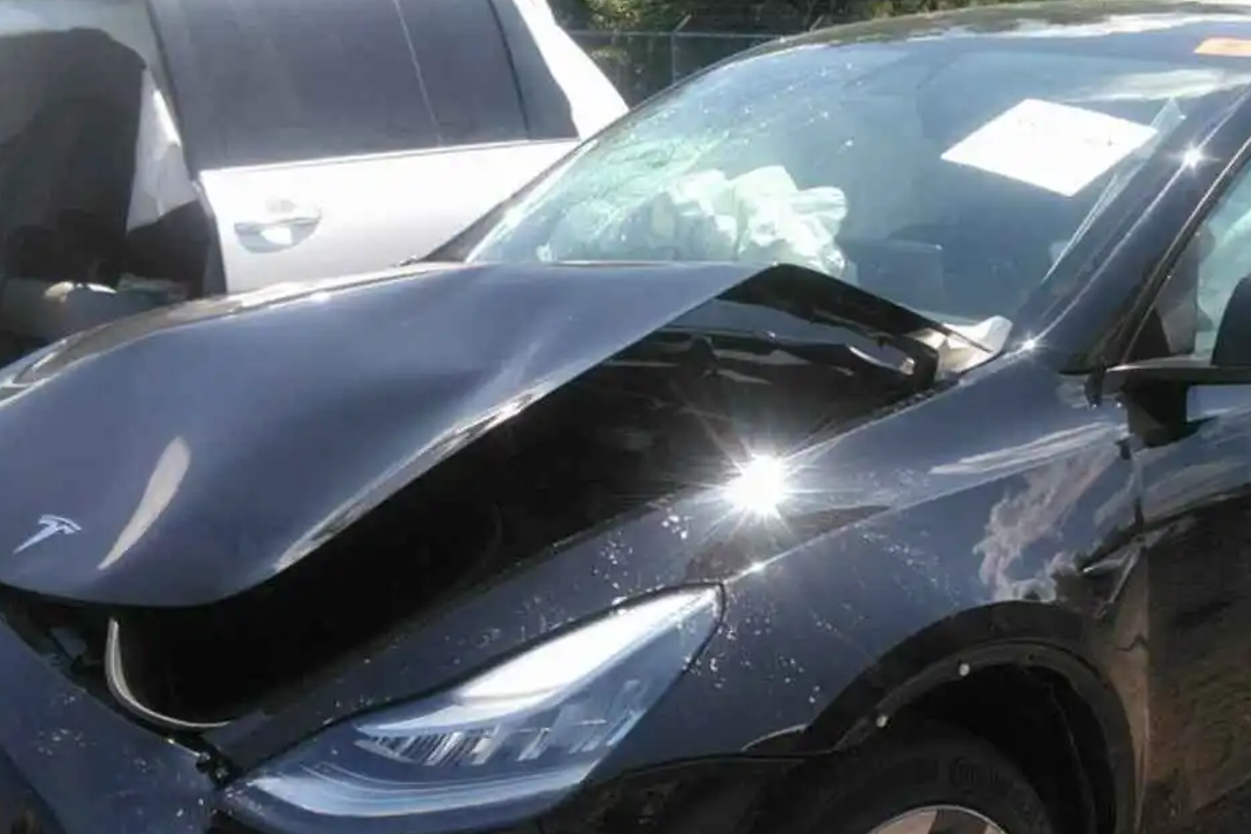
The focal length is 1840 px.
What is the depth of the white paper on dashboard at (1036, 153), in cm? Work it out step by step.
Edge pixels: (942, 160), (1157, 129)
Physical size ~ 36.7 cm
Size in the image = sqrt((1157 - 942)**2 + (160 - 129)**2) = 217 px
Depth = focal length * physical size / size in the image = 1840 * 36.7 / 217 = 311.2 cm
